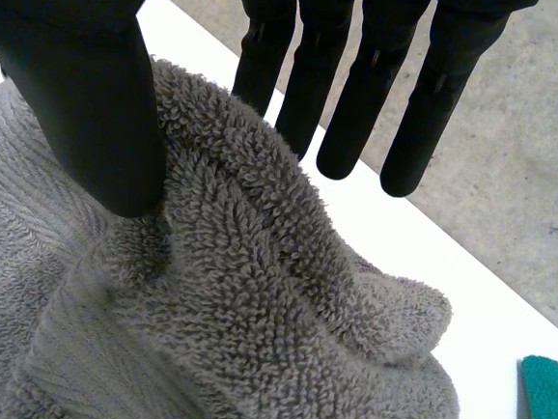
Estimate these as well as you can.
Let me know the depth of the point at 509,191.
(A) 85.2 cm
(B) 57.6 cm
(B)
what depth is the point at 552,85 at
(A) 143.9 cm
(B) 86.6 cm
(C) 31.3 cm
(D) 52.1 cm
(D)
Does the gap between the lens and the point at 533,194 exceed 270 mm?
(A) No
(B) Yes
(B)
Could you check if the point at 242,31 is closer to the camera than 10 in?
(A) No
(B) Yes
(A)
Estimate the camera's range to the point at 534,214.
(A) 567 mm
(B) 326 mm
(A)
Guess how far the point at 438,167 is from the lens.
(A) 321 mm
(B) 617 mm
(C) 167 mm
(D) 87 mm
(B)
